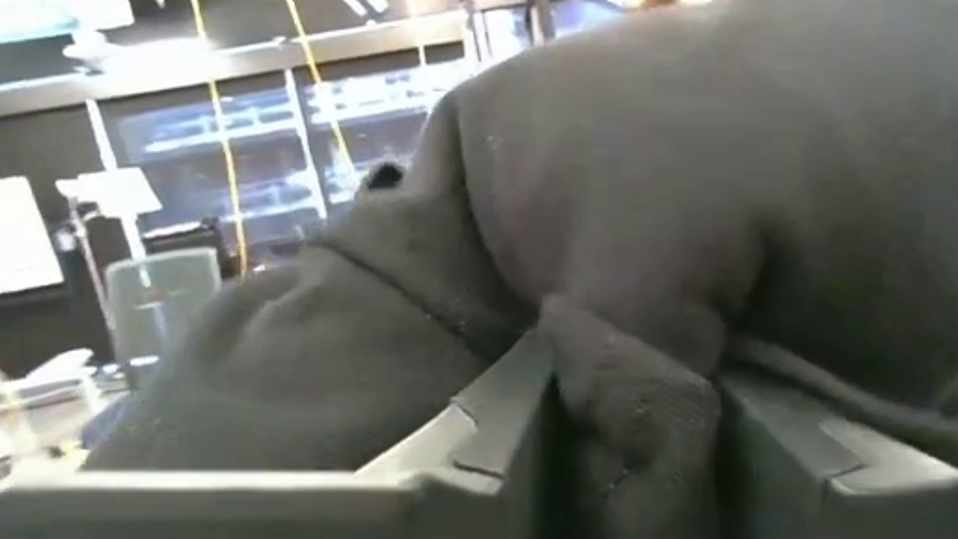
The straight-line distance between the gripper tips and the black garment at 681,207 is 3.4 centimeters.
